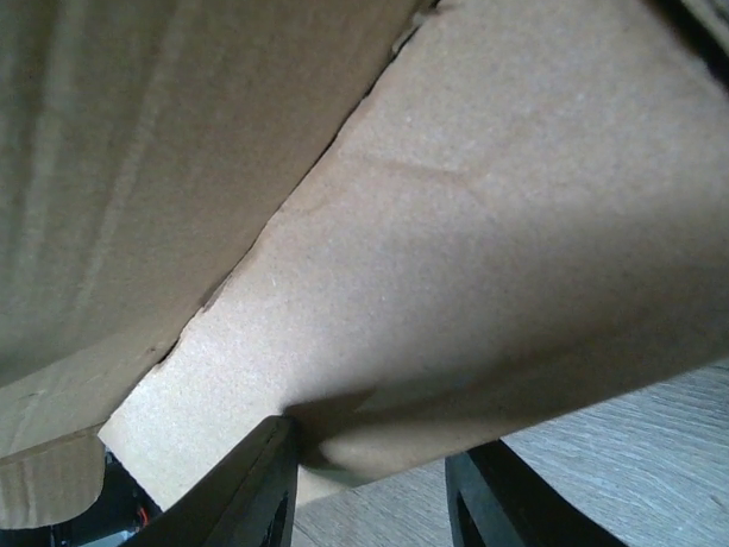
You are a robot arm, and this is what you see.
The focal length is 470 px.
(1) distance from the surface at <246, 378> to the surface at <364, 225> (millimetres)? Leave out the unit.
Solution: 50
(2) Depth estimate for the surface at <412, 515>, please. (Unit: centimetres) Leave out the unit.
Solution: 19.1
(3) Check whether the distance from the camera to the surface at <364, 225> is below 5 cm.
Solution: no
